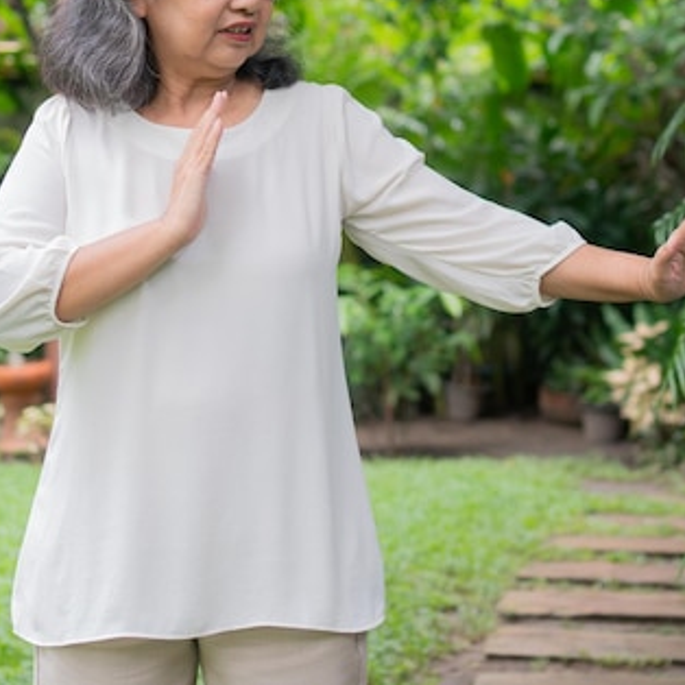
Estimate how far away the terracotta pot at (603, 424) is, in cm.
765.2
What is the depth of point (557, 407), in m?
8.17
